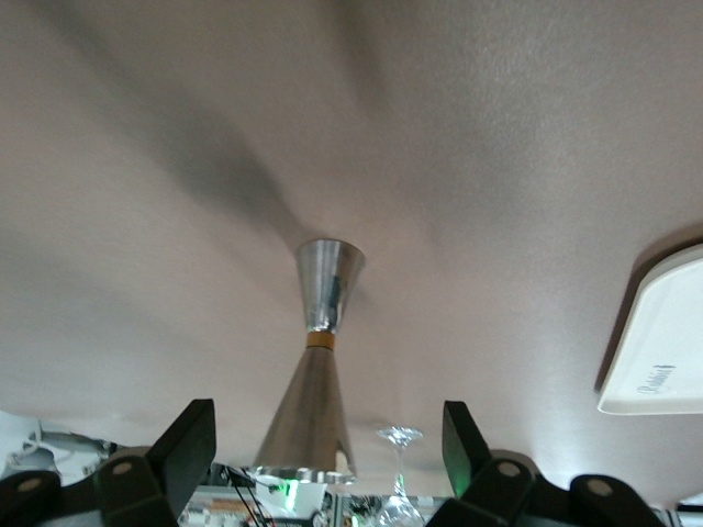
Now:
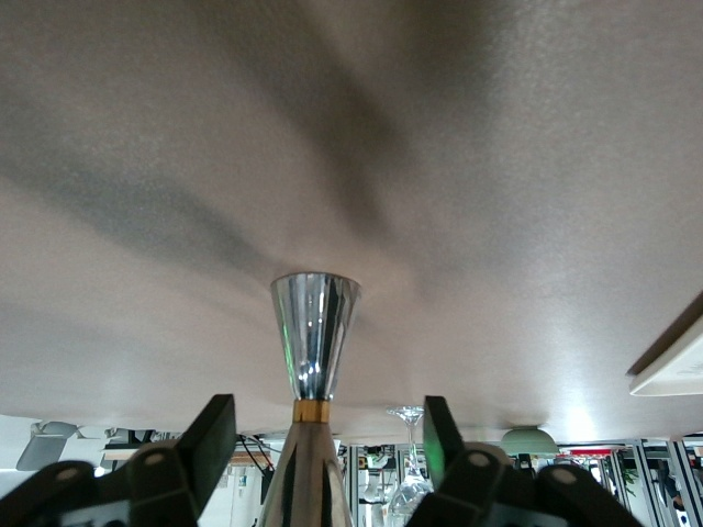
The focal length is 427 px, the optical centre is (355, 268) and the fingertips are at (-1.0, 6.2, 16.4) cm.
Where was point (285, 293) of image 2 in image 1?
[306, 258]
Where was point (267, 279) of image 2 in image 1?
[293, 243]
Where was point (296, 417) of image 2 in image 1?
[308, 345]
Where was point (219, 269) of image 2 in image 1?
[251, 221]
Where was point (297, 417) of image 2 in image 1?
[309, 344]
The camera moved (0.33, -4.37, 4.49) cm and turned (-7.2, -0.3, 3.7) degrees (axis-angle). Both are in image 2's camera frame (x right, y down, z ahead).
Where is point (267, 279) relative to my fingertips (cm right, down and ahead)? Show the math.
In image 1: (293, 243)
Lens distortion: small
Without the rotation = (293, 243) rotated by (7.2, 0.3, -3.7) degrees = (291, 193)
Parallax in y = 193 - 279 = -86 px
Pixels from centre = 193 - 268 = -75 px
Depth = (focal length × move down - pixels from centre × move ahead) / parallax = (427 × (-4.37) - (-75) × 4.49) / (-86) = (-1865.99 - (-336.75)) / (-86) = -1529.24 / (-86) = 17.8 cm
Right of the camera = (x - centre x) × depth / focal length = (267 - 355) × 17.8 / 427 = -3.7 cm
Down from the camera = (y - centre y) × depth / focal length = (279 - 268) × 17.8 / 427 = 0.5 cm
Offset = (right, down, depth) - fingertips = (-3.7, 0.5, 17.8) - (-1.0, 6.2, 16.4) = (-2.7, -5.7, 1.4) cm
Between the fingers? no
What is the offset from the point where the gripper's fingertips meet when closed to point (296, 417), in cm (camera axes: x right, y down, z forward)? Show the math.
In image 1: (308, 345)
Lens distortion: small
Without the rotation = (308, 345) rotated by (7.2, 0.3, -3.7) degrees = (314, 293)
Parallax in y = 293 - 417 = -124 px
Pixels from centre = 293 - 268 = 25 px
Depth = (focal length × move down - pixels from centre × move ahead) / parallax = (427 × (-4.37) - 25 × 4.49) / (-124) = (-1865.99 - 112.25) / (-124) = -1978.24 / (-124) = 16.0 cm
Right of the camera = (x - centre x) × depth / focal length = (296 - 355) × 16.0 / 427 = -2.2 cm
Down from the camera = (y - centre y) × depth / focal length = (417 - 268) × 16.0 / 427 = 5.6 cm
Offset = (right, down, depth) - fingertips = (-2.2, 5.6, 16.0) - (-1.0, 6.2, 16.4) = (-1.2, -0.6, -0.4) cm
Between the fingers? yes
